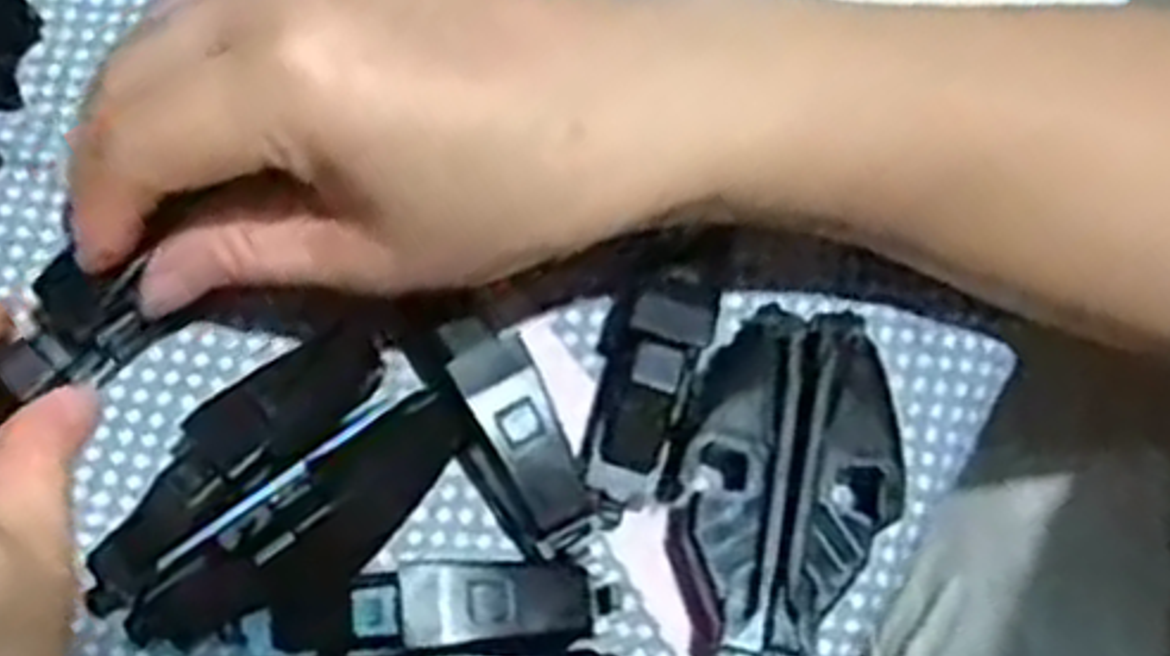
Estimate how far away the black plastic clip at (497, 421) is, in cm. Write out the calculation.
Endpoints: (443, 315), (572, 547)
Physical size ≈ 5.6 cm
Size in pixels = √((572 - 443)² + (547 - 315)²) = 265 px
Focal length ≈ 1540 px
Depth = focal length · physical size / size in pixels = 1540 · 5.6 / 265 = 32.5 cm
